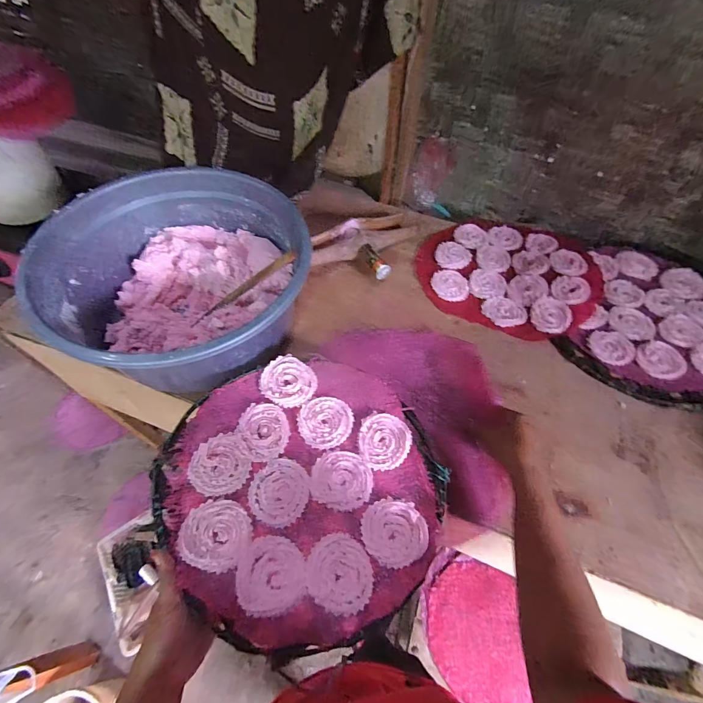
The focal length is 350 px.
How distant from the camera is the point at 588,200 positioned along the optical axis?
0.89 meters

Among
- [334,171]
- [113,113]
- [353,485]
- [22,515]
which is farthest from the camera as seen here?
[22,515]

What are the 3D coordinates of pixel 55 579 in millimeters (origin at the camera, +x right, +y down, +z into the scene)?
(-1086, 839, 1245)

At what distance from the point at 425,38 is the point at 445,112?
170 millimetres

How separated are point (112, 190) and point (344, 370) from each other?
0.50m

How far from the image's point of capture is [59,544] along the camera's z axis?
4.250 feet

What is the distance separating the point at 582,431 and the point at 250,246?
67.9 cm

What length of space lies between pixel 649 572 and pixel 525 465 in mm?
221

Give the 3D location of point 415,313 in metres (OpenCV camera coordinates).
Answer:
(0.128, -0.076, 0.718)

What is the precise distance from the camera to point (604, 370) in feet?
2.10

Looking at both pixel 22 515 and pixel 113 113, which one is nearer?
pixel 113 113

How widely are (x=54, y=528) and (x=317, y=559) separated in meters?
1.48

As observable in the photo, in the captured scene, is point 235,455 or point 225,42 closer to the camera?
point 235,455

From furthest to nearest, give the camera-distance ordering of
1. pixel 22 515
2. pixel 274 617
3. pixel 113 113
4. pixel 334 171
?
pixel 22 515
pixel 113 113
pixel 334 171
pixel 274 617

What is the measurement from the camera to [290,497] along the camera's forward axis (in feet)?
1.40

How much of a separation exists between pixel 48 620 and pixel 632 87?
7.097ft

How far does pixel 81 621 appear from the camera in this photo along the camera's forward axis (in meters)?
1.17

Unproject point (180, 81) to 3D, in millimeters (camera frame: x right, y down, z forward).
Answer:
(-362, -570, 753)

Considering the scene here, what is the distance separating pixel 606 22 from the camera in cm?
66.4

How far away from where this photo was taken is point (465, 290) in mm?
735

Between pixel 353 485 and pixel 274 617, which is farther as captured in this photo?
pixel 353 485

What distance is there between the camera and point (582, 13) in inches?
26.22

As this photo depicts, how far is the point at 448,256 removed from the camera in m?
0.80
